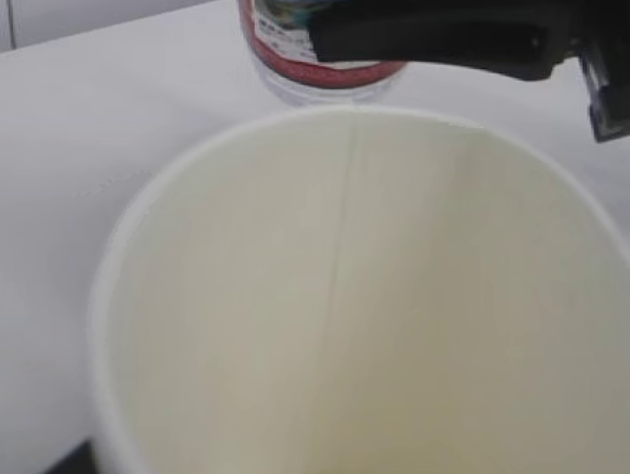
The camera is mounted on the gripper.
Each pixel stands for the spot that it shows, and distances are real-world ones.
How far are the spot at x=248, y=65 and the spot at x=62, y=193 from each other?
Answer: 17.9 centimetres
What is the depth value of the spot at x=62, y=193?
Answer: 28.9 centimetres
Tell me how far into the scene the spot at x=59, y=195 sits, measured from the camera.
Answer: 28.9 centimetres
Range to the spot at x=190, y=376?
Answer: 11.3 centimetres
In terms of distance from the camera, does the spot at x=26, y=381 exceed the spot at x=173, y=62? Answer yes or no.
Answer: no
How far apart are the spot at x=59, y=195 and the spot at x=173, y=62 in real space, point to point?
Answer: 16.0 centimetres
